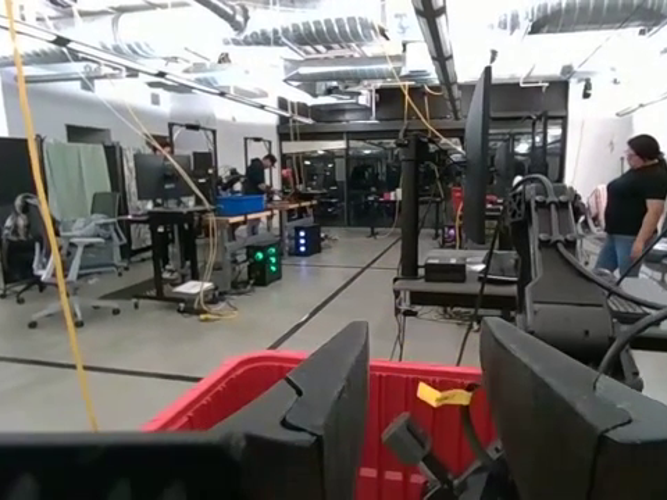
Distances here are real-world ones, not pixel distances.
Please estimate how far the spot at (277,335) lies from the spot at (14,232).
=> About 2.61 metres.
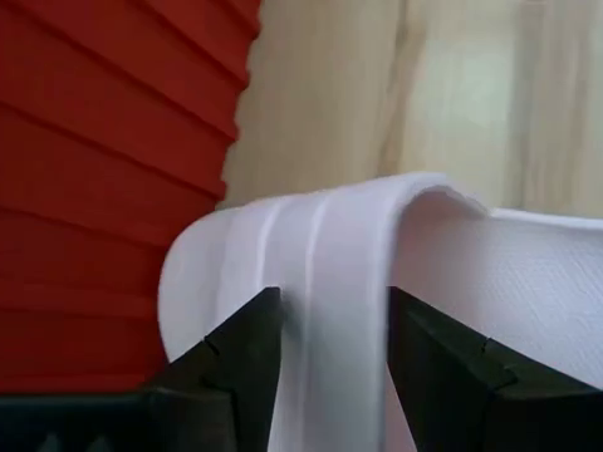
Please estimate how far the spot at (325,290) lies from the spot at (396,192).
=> About 0.03 metres.
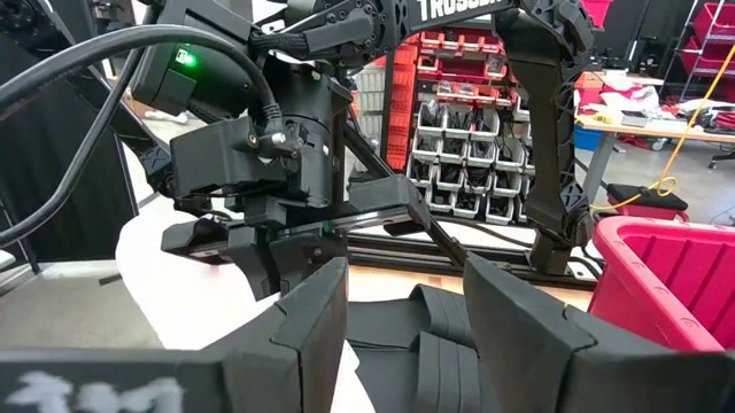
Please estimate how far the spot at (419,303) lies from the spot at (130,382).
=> About 0.46 metres.
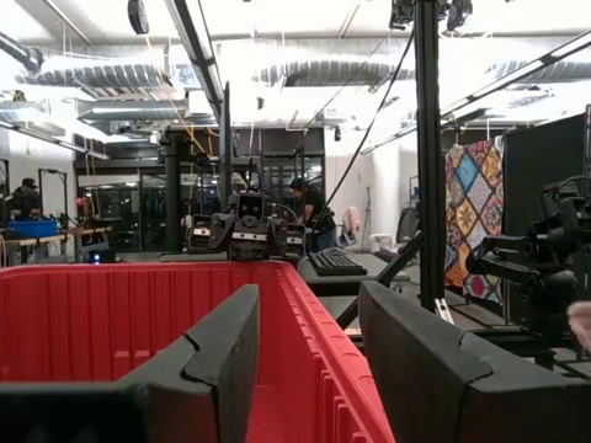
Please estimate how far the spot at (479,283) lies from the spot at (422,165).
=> About 3.54 metres.
